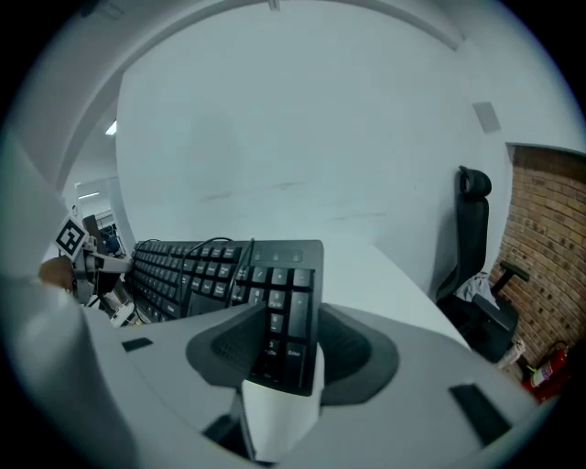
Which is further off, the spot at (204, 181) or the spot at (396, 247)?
the spot at (396, 247)
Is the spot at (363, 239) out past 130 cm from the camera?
nope
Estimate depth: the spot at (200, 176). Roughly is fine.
approximately 48 cm
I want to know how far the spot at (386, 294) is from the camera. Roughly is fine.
approximately 32 cm
